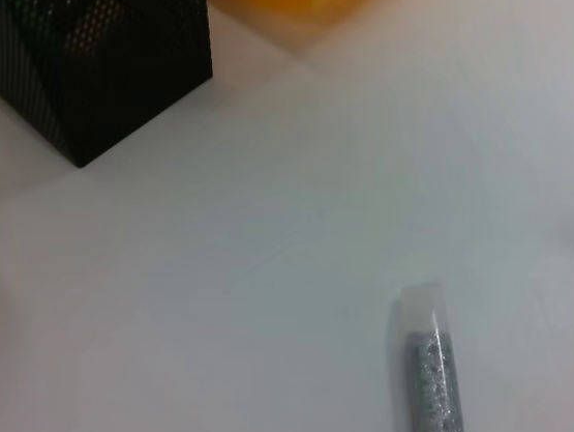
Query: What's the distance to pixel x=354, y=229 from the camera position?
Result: Roughly 24.0 cm
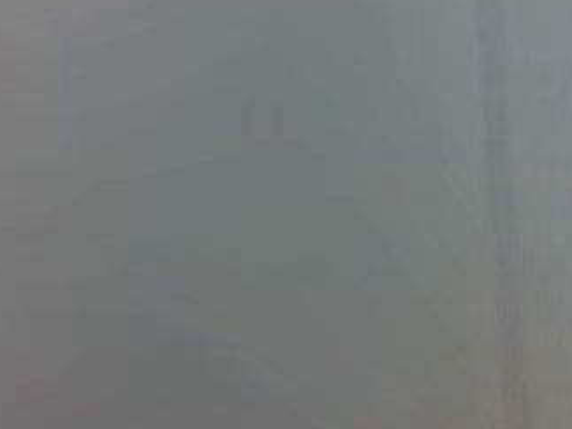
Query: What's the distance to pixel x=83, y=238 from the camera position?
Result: Roughly 36.1 cm
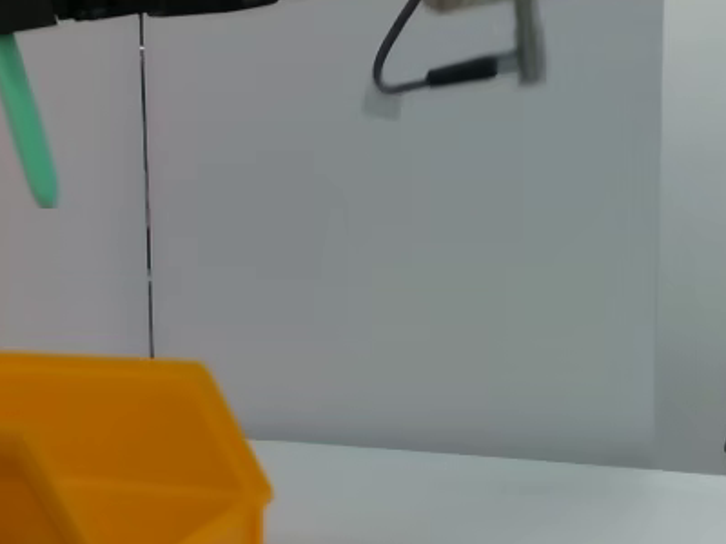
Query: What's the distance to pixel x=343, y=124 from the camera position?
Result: Roughly 84.9 cm
